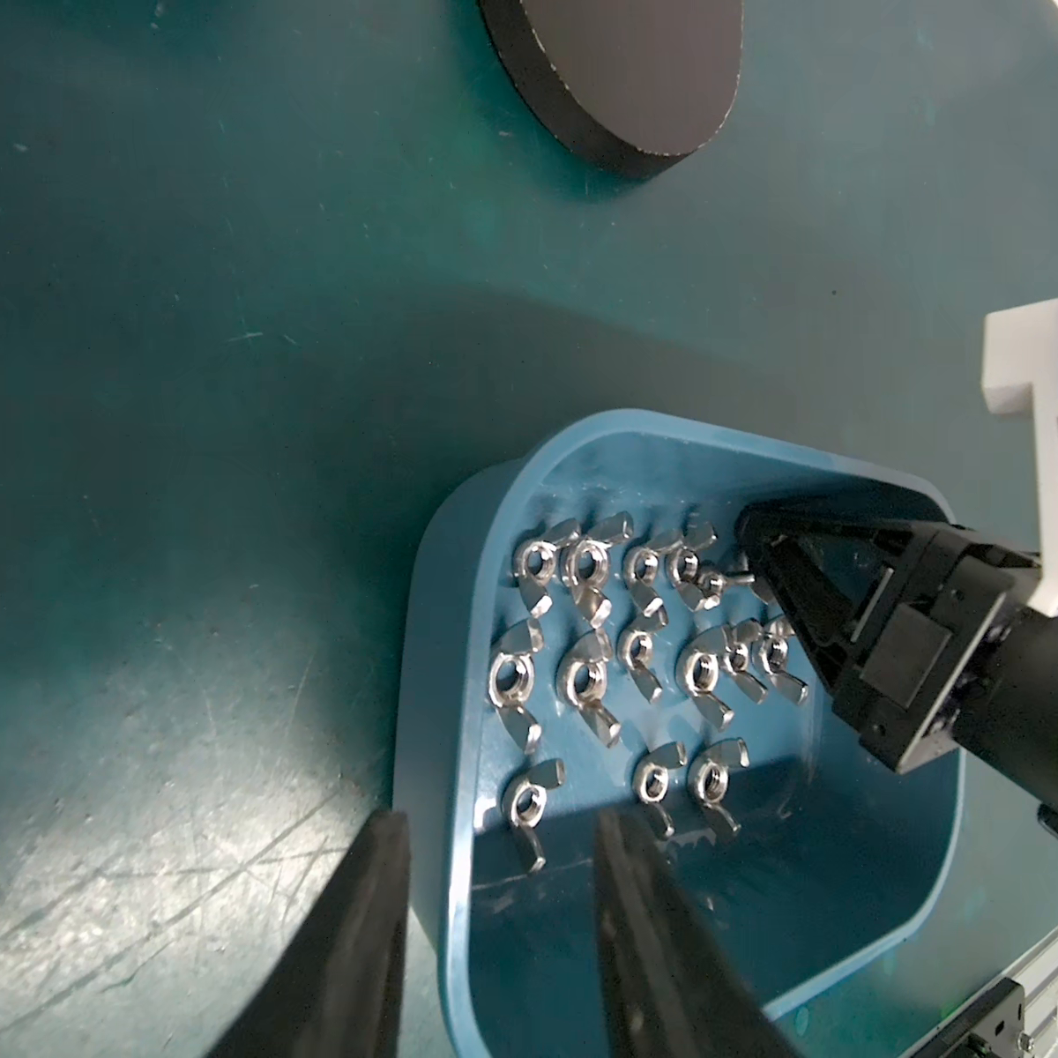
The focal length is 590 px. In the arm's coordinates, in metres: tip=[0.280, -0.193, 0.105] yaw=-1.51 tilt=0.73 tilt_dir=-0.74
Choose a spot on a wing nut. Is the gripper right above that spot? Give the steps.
Wing nut: at (712, 580)
Spot straight below the gripper: (337, 706)
Gap right in the image ≈ 0.156 m
Gap up in the image ≈ 0.027 m
Image right, in the arm's axes = (cos(yaw), sin(yaw)) = (cos(-1.51), sin(-1.51)) = (0.061, -0.998)
Image up, in the arm's axes = (-sin(yaw), cos(yaw)) = (0.998, 0.061)
Move = gap right · image right + gap up · image up = 0.156 · (0.061, -0.998) + 0.027 · (0.998, 0.061) = (0.036, -0.154) m
Goal = tip + move = (0.280, -0.193) + (0.036, -0.154) = (0.316, -0.347) m
Distance to move = √(0.036² + (-0.154)²) = 0.158 m
Lined up (within 0.02 m)? 0.158 ≥ 0.02, so no
